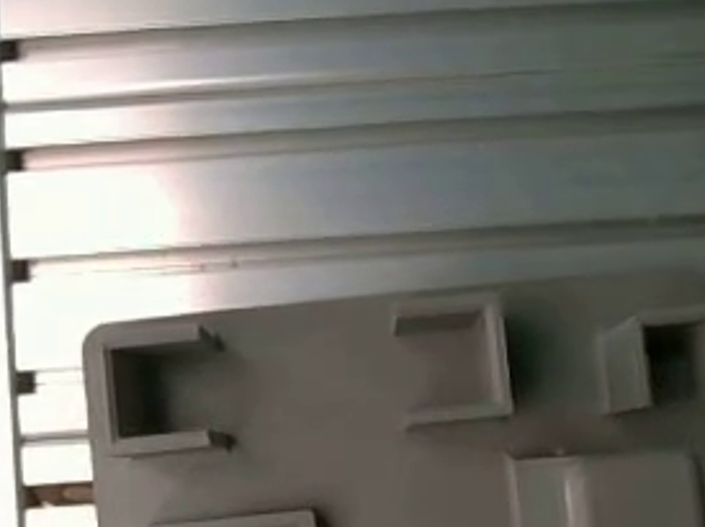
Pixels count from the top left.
1. camera to the ribbed table located at 464,65 distance pls
[centimetres] Answer in a sentence.
I'd estimate 37.7 cm.
2. If I drew a straight line from the ribbed table located at 464,65 to the spot at pixel 546,281, how long would it be? [centimetres] Tell me briefly.
Roughly 8.4 cm.
3. For this image, determine the depth of the spot at pixel 672,407. [centimetres] Tell me briefly.
34.7 cm, roughly.
4. Depth reading at the spot at pixel 240,451? [centimetres] Answer in a sentence.
I'd estimate 34.6 cm.
